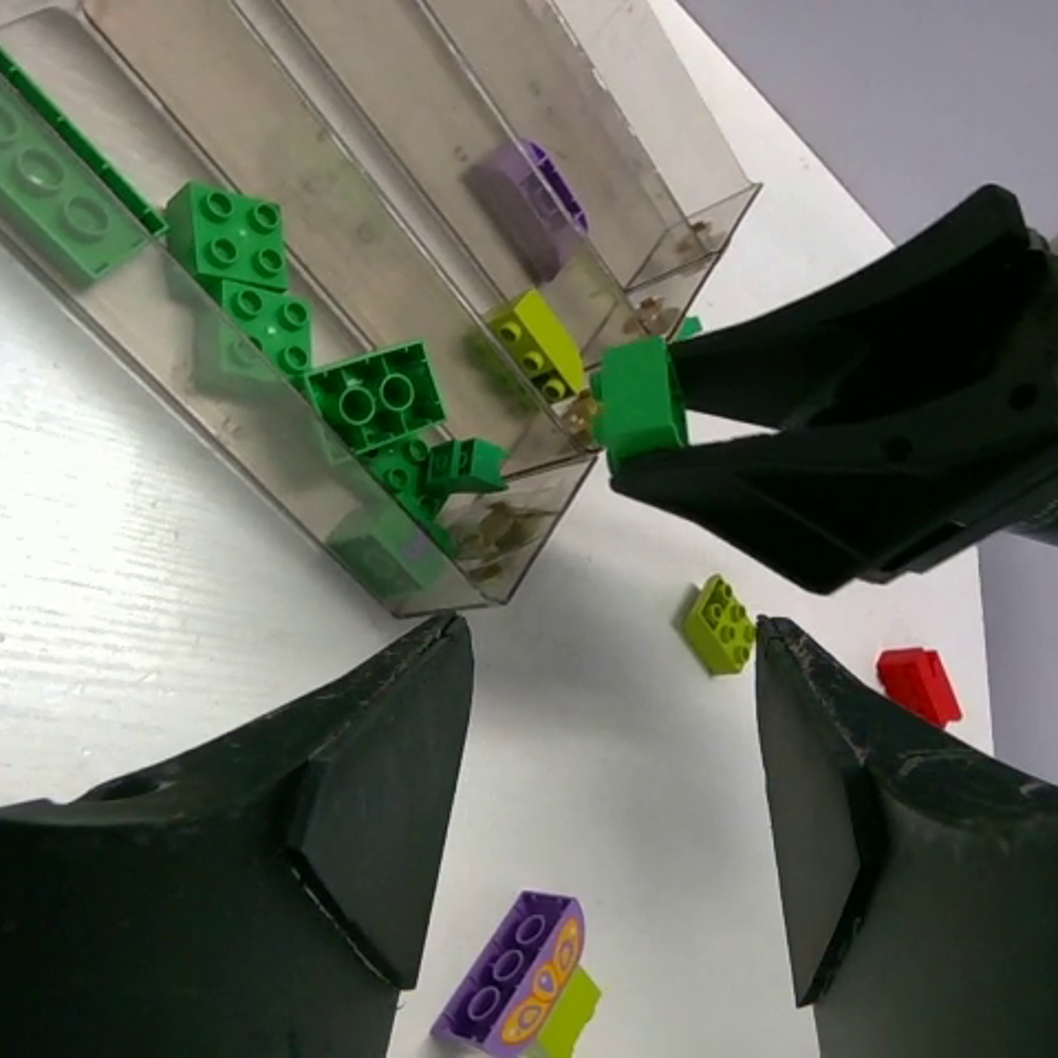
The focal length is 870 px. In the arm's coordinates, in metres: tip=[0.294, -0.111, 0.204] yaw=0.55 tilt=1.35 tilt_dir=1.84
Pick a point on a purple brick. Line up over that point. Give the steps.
Purple brick: at (499, 1008)
Spot straight below the gripper: (143, 716)
Gap right in the picture ≈ 0.130 m
Gap up in the picture ≈ -0.095 m
Picture right, in the arm's axes = (cos(yaw), sin(yaw)) = (cos(0.55), sin(0.55)) = (0.853, 0.523)
Picture up, in the arm's axes = (-sin(yaw), cos(yaw)) = (-0.523, 0.853)
Move = gap right × picture right + gap up × picture up = 0.130 × (0.853, 0.523) + (-0.095) × (-0.523, 0.853) = (0.161, -0.013) m
Goal = tip + move = (0.294, -0.111) + (0.161, -0.013) = (0.455, -0.124) m
Distance to move = √(0.161² + (-0.013)²) = 0.162 m
Already lined up (within 0.02 m)? 0.162 ≥ 0.02, so no
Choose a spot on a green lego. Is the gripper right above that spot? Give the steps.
Green lego: at (719, 629)
Spot straight below the gripper: (143, 716)
Gap right in the picture ≈ 0.275 m
Gap up in the picture ≈ 0.072 m
Picture right, in the arm's axes = (cos(yaw), sin(yaw)) = (cos(0.55), sin(0.55)) = (0.853, 0.523)
Picture up, in the arm's axes = (-sin(yaw), cos(yaw)) = (-0.523, 0.853)
Move = gap right × picture right + gap up × picture up = 0.275 × (0.853, 0.523) + 0.072 × (-0.523, 0.853) = (0.197, 0.205) m
Goal = tip + move = (0.294, -0.111) + (0.197, 0.205) = (0.491, 0.094) m
Distance to move = √(0.197² + 0.205²) = 0.284 m
Lined up (within 0.02 m)? 0.284 ≥ 0.02, so no
